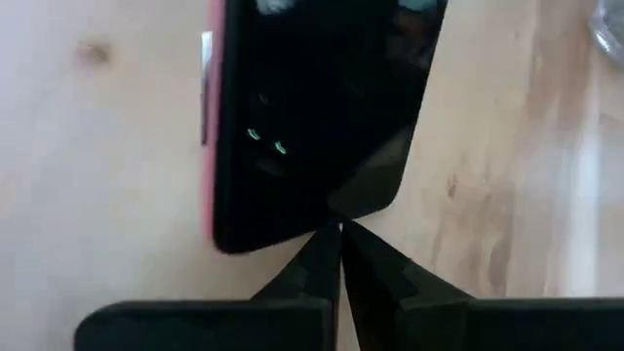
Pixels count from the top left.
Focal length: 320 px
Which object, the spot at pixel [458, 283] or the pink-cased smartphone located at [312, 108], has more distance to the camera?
the spot at pixel [458, 283]
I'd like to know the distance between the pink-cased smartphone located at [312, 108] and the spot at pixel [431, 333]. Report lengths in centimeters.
6.1 cm
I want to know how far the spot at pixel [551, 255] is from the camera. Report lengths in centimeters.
13.6 cm
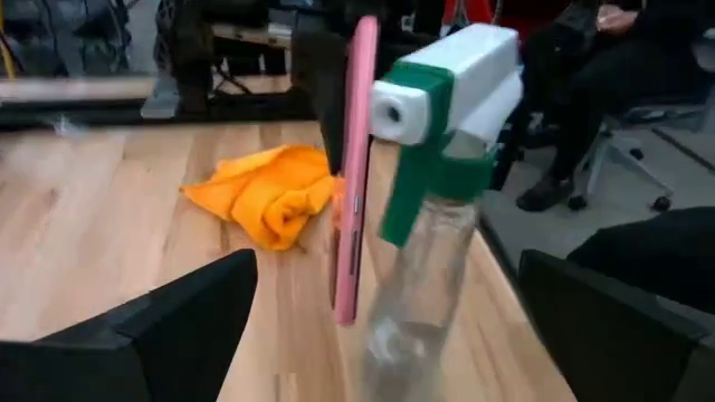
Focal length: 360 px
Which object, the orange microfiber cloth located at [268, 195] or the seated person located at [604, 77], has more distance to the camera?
the seated person
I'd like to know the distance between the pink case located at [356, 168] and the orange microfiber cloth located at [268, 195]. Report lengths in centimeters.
24.9 cm
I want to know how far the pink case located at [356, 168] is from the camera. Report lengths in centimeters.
16.6 cm
